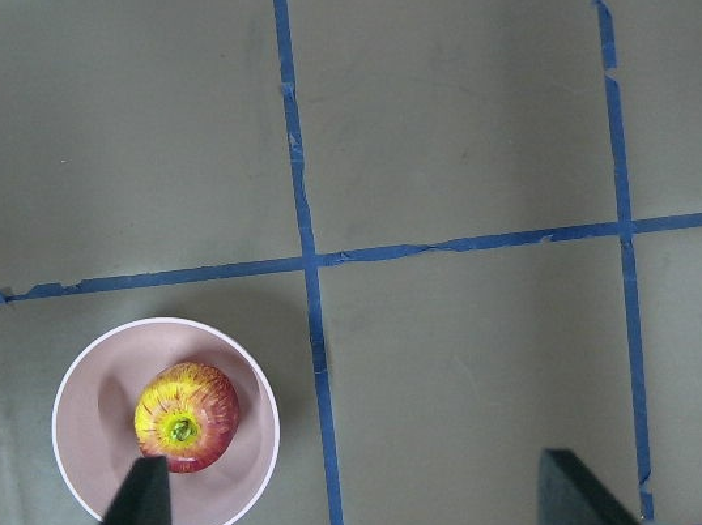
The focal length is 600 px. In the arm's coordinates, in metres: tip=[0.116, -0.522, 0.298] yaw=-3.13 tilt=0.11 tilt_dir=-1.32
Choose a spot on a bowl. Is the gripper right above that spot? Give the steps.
Bowl: at (94, 440)
Spot straight below the gripper: (333, 330)
Gap right in the picture ≈ -0.172 m
Gap up in the picture ≈ -0.073 m
Picture right, in the arm's axes = (cos(yaw), sin(yaw)) = (cos(-3.13), sin(-3.13)) = (-1.000, -0.012)
Picture up, in the arm's axes = (-sin(yaw), cos(yaw)) = (0.012, -1.000)
Move = gap right × picture right + gap up × picture up = -0.172 × (-1.000, -0.012) + (-0.073) × (0.012, -1.000) = (0.171, 0.075) m
Goal = tip + move = (0.116, -0.522) + (0.171, 0.075) = (0.287, -0.447) m
Length of the move = √(0.171² + 0.075²) = 0.187 m
Lined up (within 0.02 m)? 0.187 ≥ 0.02, so no
